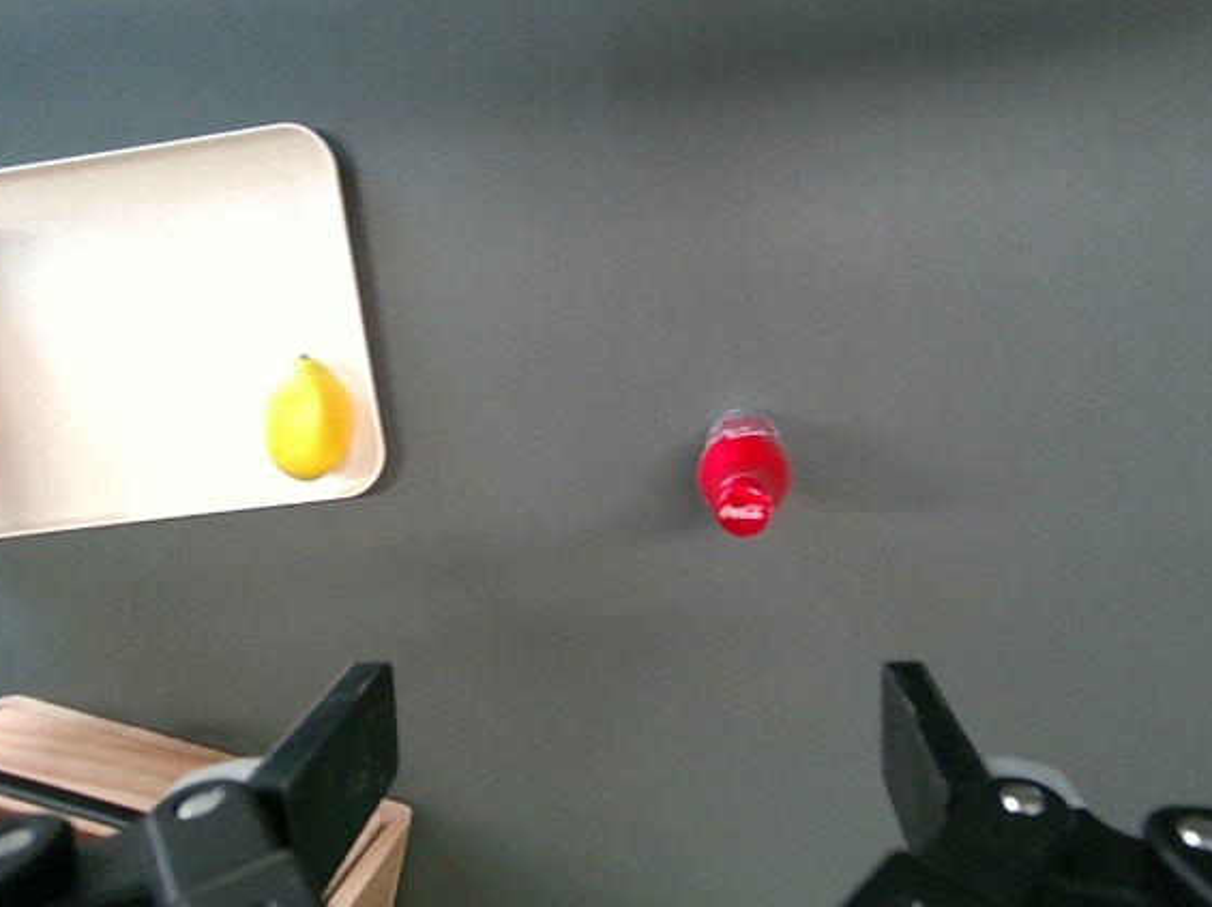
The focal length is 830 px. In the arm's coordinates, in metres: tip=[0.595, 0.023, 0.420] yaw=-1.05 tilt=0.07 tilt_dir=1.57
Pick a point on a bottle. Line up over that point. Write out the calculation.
Bottle: pixel (745, 468)
Where the gripper would land: (706, 411)
Gap right in the picture ≈ 0.025 m
Gap up in the picture ≈ -0.011 m
Picture right, in the arm's axes = (cos(yaw), sin(yaw)) = (cos(-1.05), sin(-1.05)) = (0.498, -0.867)
Picture up, in the arm's axes = (-sin(yaw), cos(yaw)) = (0.867, 0.498)
Move = gap right · picture right + gap up · picture up = 0.025 · (0.498, -0.867) + (-0.011) · (0.867, 0.498) = (0.003, -0.027) m
Target = tip + move = (0.595, 0.023) + (0.003, -0.027) = (0.598, -0.004) m
Length of the move = √(0.003² + (-0.027)²) = 0.027 m
Already lined up (within 0.02 m)? 0.027 ≥ 0.02, so no
